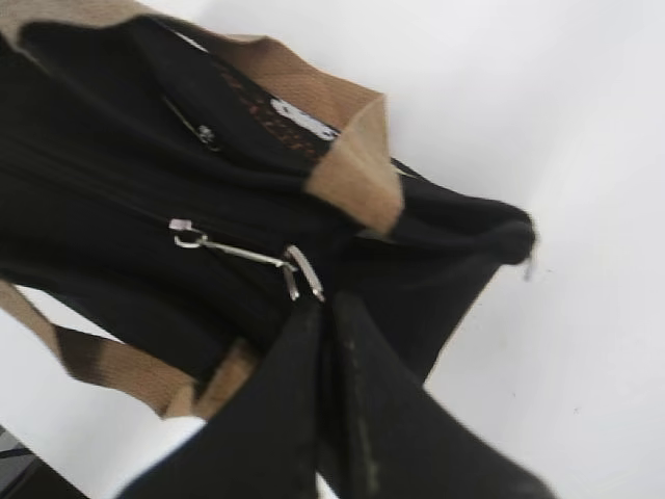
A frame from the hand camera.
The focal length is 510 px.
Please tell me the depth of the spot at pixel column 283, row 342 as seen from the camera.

9.4 cm

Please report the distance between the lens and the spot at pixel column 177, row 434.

31.9 cm

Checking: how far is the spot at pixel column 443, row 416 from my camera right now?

7.3 cm

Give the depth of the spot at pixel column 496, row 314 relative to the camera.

31.1 cm

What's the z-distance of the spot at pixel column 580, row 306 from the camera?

30.7 cm

